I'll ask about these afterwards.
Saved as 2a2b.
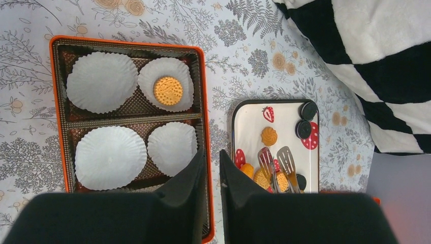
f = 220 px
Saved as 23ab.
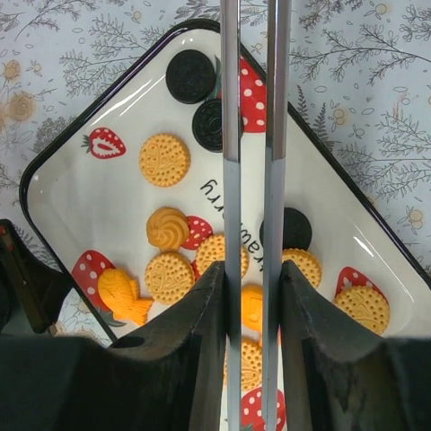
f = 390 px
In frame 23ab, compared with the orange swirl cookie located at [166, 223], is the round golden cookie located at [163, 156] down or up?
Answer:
up
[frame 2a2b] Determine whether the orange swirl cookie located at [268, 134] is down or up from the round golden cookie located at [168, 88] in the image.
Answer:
down
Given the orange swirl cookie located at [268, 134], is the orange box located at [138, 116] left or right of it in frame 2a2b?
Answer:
left
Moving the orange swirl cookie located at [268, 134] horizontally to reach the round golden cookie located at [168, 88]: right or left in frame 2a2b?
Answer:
left
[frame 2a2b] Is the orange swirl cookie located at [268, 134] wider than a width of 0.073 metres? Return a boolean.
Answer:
False
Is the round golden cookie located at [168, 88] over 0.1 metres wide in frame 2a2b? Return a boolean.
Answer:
False
